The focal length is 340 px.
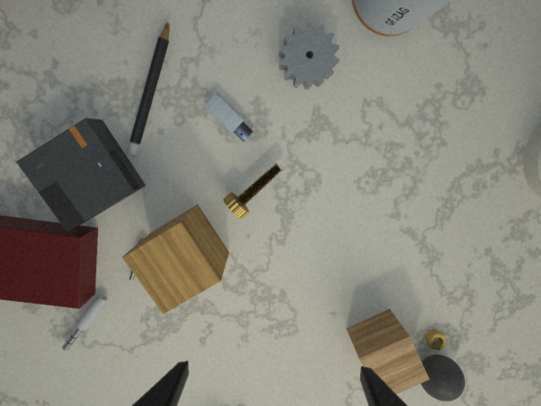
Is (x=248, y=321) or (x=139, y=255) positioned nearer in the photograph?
(x=139, y=255)

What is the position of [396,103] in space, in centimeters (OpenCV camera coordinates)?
(10.8, -8.6, 29.6)

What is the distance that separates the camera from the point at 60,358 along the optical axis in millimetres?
336

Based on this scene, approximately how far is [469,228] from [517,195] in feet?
0.169

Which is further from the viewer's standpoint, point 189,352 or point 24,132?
point 189,352

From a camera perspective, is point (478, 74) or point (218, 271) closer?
point (218, 271)

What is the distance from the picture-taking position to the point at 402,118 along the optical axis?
298 millimetres

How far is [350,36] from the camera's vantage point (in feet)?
0.934

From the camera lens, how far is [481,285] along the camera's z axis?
0.330 metres

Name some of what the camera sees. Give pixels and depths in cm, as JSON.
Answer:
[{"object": "pen", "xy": [149, 90], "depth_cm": 28.1}, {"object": "block", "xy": [178, 260], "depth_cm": 25.1}, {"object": "gear", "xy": [310, 47], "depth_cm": 26.6}, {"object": "USB stick", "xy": [227, 117], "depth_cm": 28.7}, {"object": "plug", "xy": [86, 320], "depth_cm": 31.7}, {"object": "cube", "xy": [388, 351], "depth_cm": 29.0}]

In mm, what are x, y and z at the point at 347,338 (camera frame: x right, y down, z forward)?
(76, 134, 338)

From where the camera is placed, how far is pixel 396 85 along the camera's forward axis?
11.53 inches

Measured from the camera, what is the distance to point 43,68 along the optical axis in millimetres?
285

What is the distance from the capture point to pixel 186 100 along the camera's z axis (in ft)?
0.957

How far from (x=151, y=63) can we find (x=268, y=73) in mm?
95

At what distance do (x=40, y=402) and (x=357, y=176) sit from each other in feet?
1.262

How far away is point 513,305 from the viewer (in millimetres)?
335

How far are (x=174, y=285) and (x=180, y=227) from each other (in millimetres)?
45
